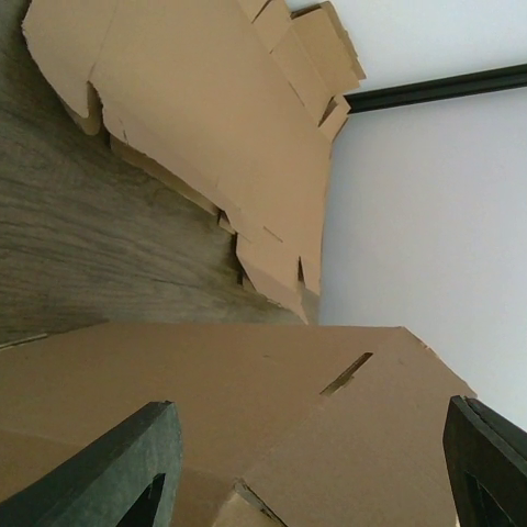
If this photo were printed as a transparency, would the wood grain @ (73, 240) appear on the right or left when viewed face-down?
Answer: right
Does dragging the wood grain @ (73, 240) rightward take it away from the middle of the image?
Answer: no
